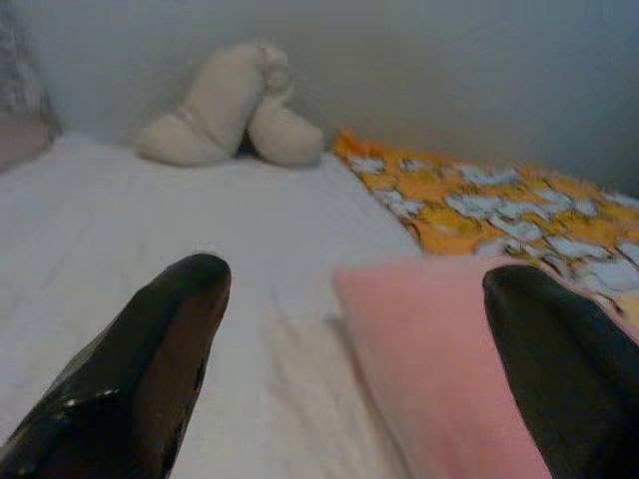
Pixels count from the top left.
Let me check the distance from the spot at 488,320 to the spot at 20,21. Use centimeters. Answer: Approx. 127.5 centimeters.
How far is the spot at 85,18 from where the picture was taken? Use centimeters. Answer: Approx. 99.1 centimeters.
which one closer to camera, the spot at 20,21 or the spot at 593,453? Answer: The spot at 593,453.
